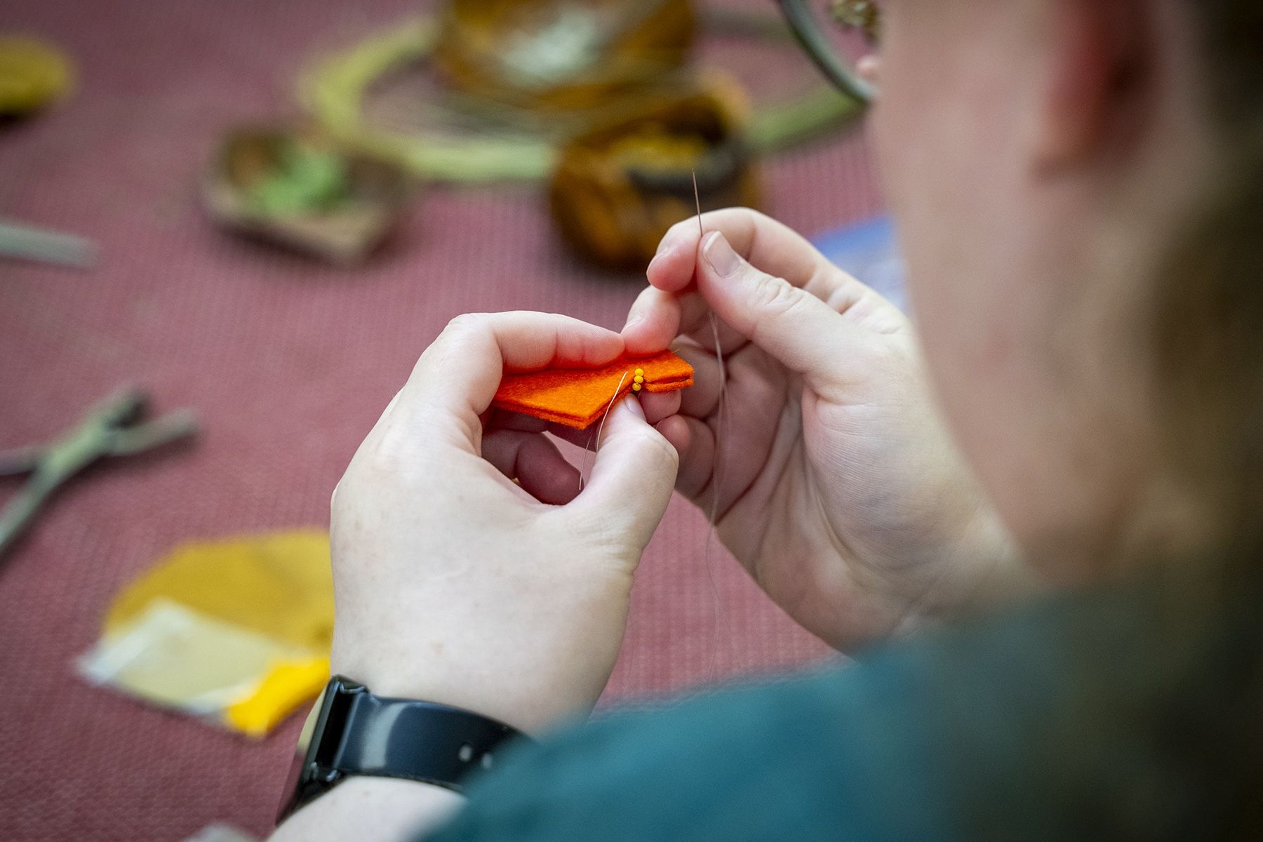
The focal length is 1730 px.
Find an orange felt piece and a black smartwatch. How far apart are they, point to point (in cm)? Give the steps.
Orange felt piece: pixel (587, 389), depth: about 53.9 cm
Black smartwatch: pixel (385, 744), depth: about 44.1 cm
Gap in the image plane: about 10.4 cm
Depth gap = 53.9 - 44.1 = 9.8 cm
Distance = sqrt(gap in the image plane^2 + depth gap^2) = sqrt(10.4^2 + 9.8^2) = 14.3 cm
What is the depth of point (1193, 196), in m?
0.343
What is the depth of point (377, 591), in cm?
46.5
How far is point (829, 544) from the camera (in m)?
0.577
